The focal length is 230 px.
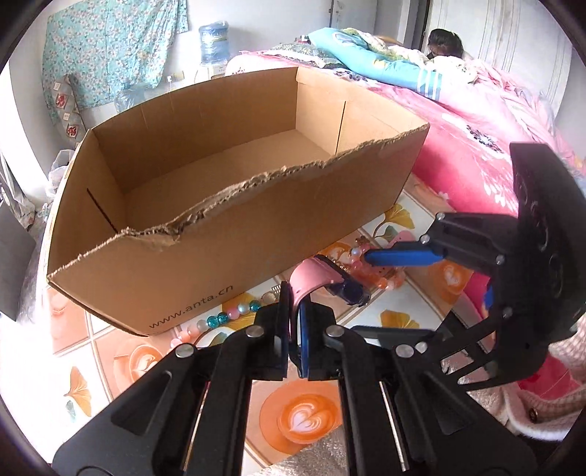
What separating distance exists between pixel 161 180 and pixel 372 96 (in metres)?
0.283

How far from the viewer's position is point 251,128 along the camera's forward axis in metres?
0.313

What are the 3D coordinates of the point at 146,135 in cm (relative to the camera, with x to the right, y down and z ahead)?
(-18.8, -12.5, 22.2)

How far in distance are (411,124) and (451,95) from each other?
55.2 centimetres

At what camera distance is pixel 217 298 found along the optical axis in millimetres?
163

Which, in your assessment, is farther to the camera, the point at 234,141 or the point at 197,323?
the point at 234,141

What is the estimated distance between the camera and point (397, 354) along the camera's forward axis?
2.55 inches

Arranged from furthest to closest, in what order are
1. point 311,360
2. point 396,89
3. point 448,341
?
1. point 396,89
2. point 448,341
3. point 311,360

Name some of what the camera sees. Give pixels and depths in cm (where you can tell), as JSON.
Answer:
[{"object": "person", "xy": [445, 44]}, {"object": "pink quilt", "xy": [476, 128]}, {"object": "box", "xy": [220, 176], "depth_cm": 27.2}, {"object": "pink strap", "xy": [311, 282], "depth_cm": 10.8}]

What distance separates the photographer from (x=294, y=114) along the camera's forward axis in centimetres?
32.9

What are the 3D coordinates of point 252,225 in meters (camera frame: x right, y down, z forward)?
(-0.023, -0.005, 0.123)

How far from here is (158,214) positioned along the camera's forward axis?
23.0cm

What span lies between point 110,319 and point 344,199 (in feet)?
0.615

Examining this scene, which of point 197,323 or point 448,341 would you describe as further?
point 197,323

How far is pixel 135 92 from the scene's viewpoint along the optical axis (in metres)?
1.215

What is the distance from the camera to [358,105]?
21.6 centimetres

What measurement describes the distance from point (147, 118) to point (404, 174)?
0.301 metres

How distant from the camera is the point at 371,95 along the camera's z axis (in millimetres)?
197
